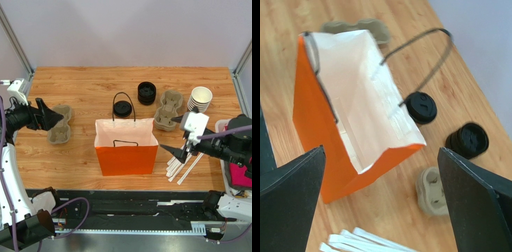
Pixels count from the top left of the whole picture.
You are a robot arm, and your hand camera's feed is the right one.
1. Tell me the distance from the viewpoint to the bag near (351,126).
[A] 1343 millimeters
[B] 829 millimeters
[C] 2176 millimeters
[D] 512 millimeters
[D]
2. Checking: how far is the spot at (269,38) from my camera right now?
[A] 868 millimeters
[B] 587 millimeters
[B]
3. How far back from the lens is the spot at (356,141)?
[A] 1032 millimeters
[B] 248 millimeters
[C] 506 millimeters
[C]
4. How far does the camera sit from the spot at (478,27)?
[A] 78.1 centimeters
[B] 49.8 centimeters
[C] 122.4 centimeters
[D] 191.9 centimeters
[A]
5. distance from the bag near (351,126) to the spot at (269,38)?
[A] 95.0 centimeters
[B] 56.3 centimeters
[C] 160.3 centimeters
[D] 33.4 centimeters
[D]
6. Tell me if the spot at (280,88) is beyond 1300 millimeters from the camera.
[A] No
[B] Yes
[A]
